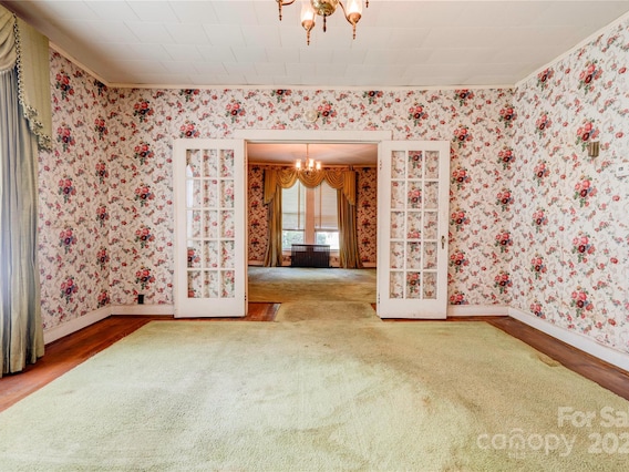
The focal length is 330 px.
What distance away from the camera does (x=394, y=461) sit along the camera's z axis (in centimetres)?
155

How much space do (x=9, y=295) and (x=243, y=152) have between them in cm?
257

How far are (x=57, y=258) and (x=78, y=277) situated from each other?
14.8 inches

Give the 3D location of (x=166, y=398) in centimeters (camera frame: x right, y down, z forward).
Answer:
(-96, 106, 213)

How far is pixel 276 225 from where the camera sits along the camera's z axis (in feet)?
30.1

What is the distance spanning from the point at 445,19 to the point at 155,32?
250 cm

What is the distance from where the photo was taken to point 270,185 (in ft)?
30.0

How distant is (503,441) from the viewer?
169cm

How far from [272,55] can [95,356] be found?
3.23 m

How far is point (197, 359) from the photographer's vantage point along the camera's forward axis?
9.03 ft

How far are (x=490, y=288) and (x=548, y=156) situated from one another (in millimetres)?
1689

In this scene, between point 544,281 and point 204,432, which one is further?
point 544,281

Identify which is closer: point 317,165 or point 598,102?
point 598,102

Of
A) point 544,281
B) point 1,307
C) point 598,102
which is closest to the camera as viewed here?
point 1,307

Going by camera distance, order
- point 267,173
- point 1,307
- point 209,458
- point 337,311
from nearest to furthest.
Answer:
point 209,458 → point 1,307 → point 337,311 → point 267,173

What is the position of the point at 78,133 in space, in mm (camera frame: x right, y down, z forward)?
(-2545, -1103, 3535)

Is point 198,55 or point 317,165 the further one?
point 317,165

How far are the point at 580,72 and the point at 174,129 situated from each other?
4.39 metres

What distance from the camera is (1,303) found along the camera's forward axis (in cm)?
244

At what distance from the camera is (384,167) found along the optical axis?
158 inches

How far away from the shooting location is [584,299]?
9.94ft

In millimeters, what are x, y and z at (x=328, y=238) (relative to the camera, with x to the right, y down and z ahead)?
(415, 83, 9488)

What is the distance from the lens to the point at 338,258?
9274mm
